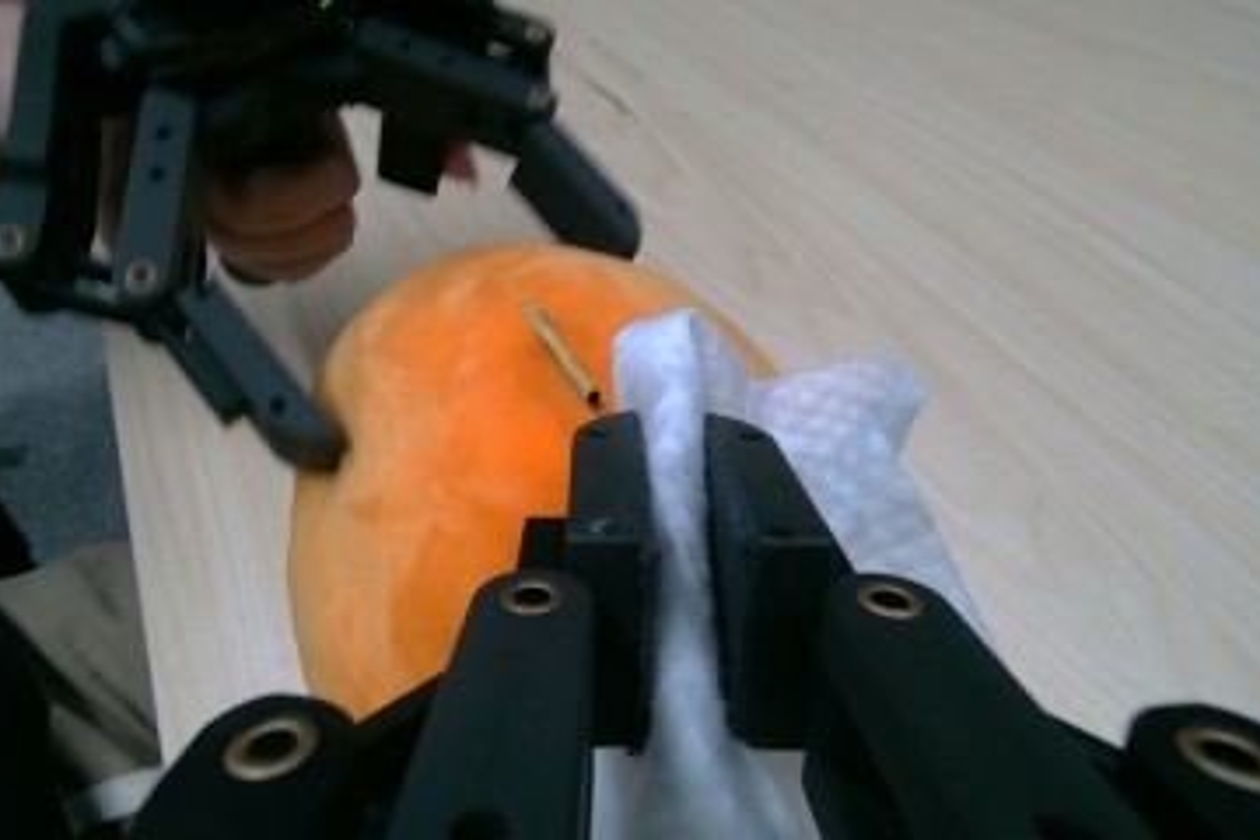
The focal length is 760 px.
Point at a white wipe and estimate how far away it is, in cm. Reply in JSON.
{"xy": [708, 789], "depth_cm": 7.4}
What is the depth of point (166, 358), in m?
0.30
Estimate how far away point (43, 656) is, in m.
0.31
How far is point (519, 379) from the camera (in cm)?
12.2
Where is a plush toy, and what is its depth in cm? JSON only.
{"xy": [453, 393], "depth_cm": 12.2}
